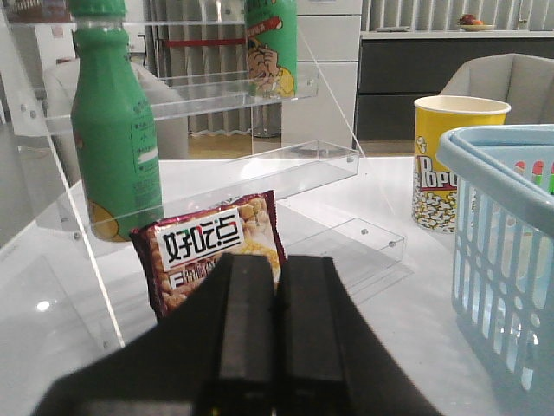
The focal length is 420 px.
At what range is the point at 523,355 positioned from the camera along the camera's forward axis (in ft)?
1.018

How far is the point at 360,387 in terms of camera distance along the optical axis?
6.8 cm

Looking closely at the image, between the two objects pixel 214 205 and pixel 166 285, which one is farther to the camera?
pixel 214 205

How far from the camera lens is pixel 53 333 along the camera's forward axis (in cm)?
41.5

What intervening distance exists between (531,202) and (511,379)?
0.533ft

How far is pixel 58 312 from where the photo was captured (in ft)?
1.462

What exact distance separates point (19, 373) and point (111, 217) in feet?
0.510

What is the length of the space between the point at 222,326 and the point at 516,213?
0.241m

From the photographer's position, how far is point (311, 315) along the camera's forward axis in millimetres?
87

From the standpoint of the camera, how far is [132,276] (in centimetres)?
50.9

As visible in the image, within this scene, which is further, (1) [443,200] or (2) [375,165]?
(2) [375,165]

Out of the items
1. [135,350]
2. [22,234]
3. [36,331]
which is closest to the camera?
[135,350]

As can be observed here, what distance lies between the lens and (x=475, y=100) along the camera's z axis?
23.95 inches

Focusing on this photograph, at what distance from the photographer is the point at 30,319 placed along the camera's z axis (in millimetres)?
435

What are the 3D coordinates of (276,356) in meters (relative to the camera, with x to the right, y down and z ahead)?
(0.000, 0.030, 0.076)

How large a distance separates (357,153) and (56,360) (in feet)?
1.322

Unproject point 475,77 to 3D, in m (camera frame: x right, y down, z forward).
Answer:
(0.754, -0.423, 1.631)

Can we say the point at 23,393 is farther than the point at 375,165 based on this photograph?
No

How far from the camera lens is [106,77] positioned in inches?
13.17

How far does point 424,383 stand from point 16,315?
0.400m

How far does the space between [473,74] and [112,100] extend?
1.603 metres

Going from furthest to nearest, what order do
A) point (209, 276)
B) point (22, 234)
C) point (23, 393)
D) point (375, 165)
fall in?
point (375, 165) → point (22, 234) → point (23, 393) → point (209, 276)

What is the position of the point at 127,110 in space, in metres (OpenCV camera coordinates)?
(-0.121, -0.063, 0.343)
